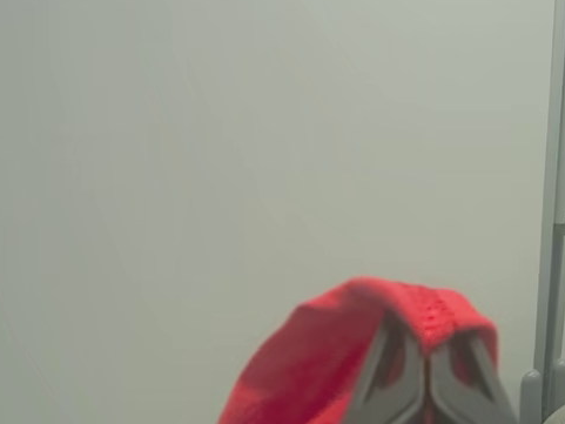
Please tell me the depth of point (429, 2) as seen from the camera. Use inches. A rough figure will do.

Approx. 28 in

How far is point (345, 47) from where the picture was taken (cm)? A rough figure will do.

Approx. 70 cm

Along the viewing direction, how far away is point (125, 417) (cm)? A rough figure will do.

Approx. 68 cm

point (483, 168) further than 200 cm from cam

Nope

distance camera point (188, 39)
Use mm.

Approx. 643 mm

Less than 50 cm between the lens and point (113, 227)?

Nope

